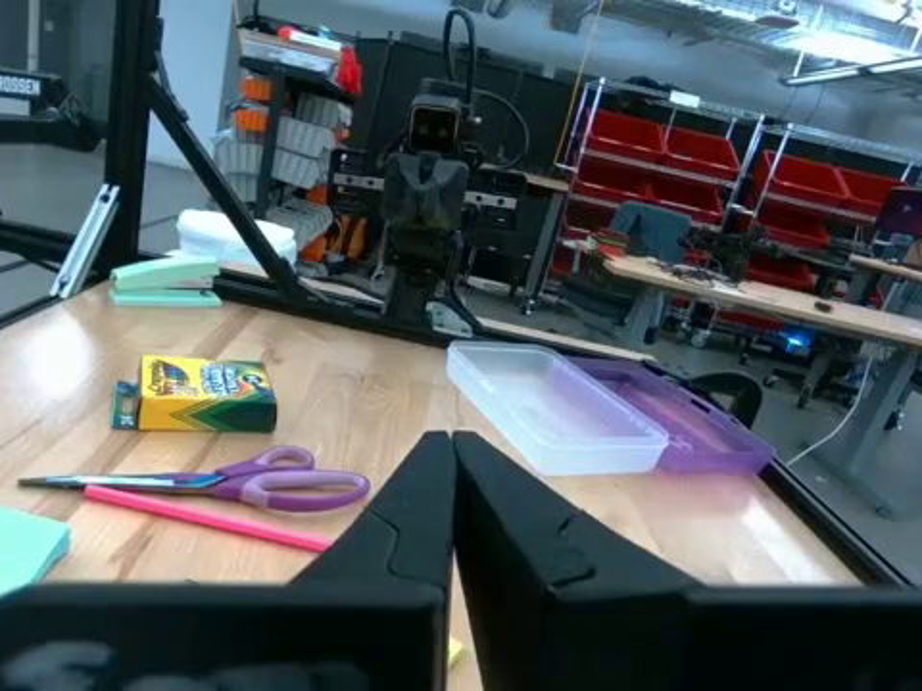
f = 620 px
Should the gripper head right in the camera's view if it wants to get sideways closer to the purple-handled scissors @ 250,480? No
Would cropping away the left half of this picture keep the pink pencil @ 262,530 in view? No
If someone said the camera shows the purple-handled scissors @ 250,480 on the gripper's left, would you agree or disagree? Agree
